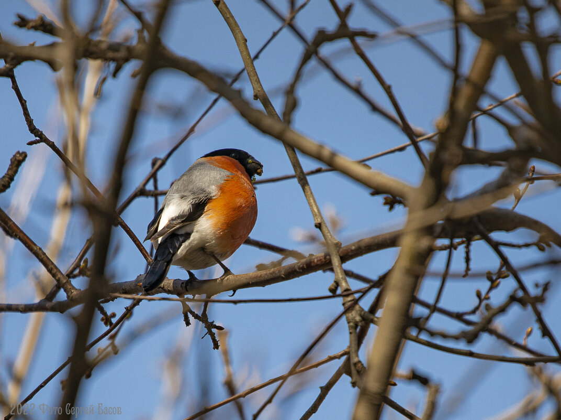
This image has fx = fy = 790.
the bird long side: 0.145 meters
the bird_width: 0.076 meters
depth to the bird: 0.667 meters
